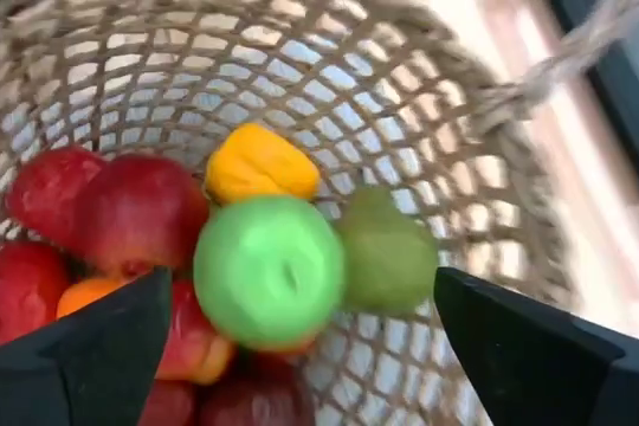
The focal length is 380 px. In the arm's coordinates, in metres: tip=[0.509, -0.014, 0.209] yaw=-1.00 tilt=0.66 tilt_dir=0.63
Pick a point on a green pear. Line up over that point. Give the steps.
Green pear: pixel (386, 256)
Spot straight below the gripper: (303, 302)
Gap right in the picture ~ 0.046 m
Gap up in the picture ~ 0.027 m
Picture right, in the arm's axes = (cos(yaw), sin(yaw)) = (cos(-1.00), sin(-1.00)) = (0.540, -0.841)
Picture up, in the arm's axes = (-sin(yaw), cos(yaw)) = (0.841, 0.540)
Move = gap right * picture right + gap up * picture up = 0.046 * (0.540, -0.841) + 0.027 * (0.841, 0.540) = (0.048, -0.024) m
Goal = tip + move = (0.509, -0.014) + (0.048, -0.024) = (0.557, -0.038) m
Length of the move = sqrt(0.048**2 + (-0.024)**2) = 0.054 m
Already lined up (within 0.02 m)? 0.054 >= 0.02, so no
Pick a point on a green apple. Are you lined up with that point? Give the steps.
Green apple: pixel (268, 272)
Spot straight below the gripper: (303, 302)
Gap right in the picture ~ -0.017 m
Gap up in the picture ~ 0.013 m
Picture right, in the arm's axes = (cos(yaw), sin(yaw)) = (cos(-1.00), sin(-1.00)) = (0.540, -0.841)
Picture up, in the arm's axes = (-sin(yaw), cos(yaw)) = (0.841, 0.540)
Move = gap right * picture right + gap up * picture up = -0.017 * (0.540, -0.841) + 0.013 * (0.841, 0.540) = (0.002, 0.021) m
Goal = tip + move = (0.509, -0.014) + (0.002, 0.021) = (0.511, 0.007) m
Length of the move = sqrt(0.002**2 + 0.021**2) = 0.021 m
Lined up (within 0.02 m)? 0.021 >= 0.02, so no
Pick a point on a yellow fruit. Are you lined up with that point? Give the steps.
Yellow fruit: pixel (258, 165)
Spot straight below the gripper: (303, 302)
Gap right in the picture ~ -0.026 m
Gap up in the picture ~ 0.088 m
Picture right, in the arm's axes = (cos(yaw), sin(yaw)) = (cos(-1.00), sin(-1.00)) = (0.540, -0.841)
Picture up, in the arm's axes = (-sin(yaw), cos(yaw)) = (0.841, 0.540)
Move = gap right * picture right + gap up * picture up = -0.026 * (0.540, -0.841) + 0.088 * (0.841, 0.540) = (0.060, 0.069) m
Goal = tip + move = (0.509, -0.014) + (0.060, 0.069) = (0.569, 0.055) m
Length of the move = sqrt(0.060**2 + 0.069**2) = 0.091 m
Lined up (within 0.02 m)? 0.091 >= 0.02, so no
